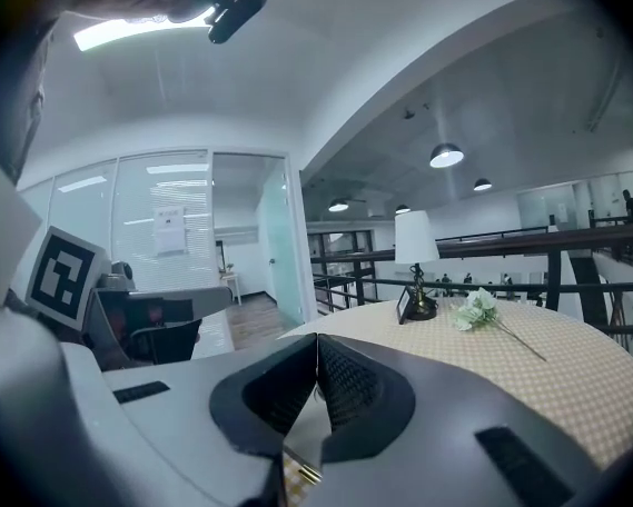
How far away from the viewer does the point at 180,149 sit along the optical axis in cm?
104.5

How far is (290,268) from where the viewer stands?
76.11 inches

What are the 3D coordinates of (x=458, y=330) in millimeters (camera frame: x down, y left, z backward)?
(221, -406, -364)

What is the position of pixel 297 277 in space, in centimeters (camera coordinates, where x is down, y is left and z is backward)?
(26.4, 20.9, -182.6)

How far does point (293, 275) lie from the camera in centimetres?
190.5

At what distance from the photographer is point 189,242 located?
4.165 feet

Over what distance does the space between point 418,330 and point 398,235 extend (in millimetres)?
324

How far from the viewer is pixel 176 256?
1224 mm

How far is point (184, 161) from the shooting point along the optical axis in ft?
3.606

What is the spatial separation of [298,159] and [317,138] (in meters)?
0.367

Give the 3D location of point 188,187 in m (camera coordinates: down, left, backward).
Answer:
(-0.565, 1.091, -1.172)

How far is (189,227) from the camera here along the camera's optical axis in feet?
4.100

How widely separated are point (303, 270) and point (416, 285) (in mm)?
1377

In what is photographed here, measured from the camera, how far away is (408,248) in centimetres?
51.6

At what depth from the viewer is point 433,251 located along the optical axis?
0.477 meters
